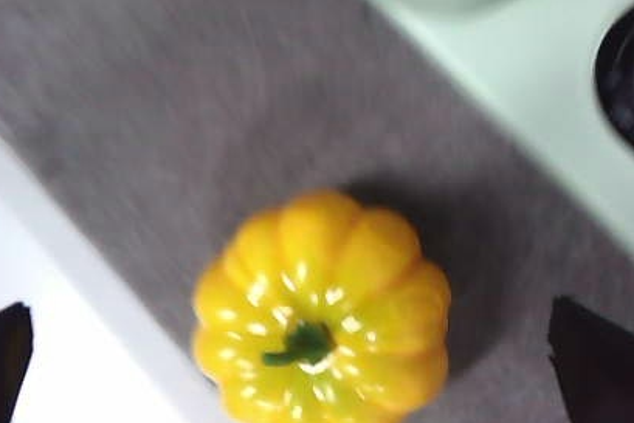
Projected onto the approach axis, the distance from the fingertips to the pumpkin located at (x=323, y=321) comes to 7.7 centimetres.
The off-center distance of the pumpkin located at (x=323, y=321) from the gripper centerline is 0.9 centimetres right.
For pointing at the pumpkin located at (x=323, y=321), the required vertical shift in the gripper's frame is down.
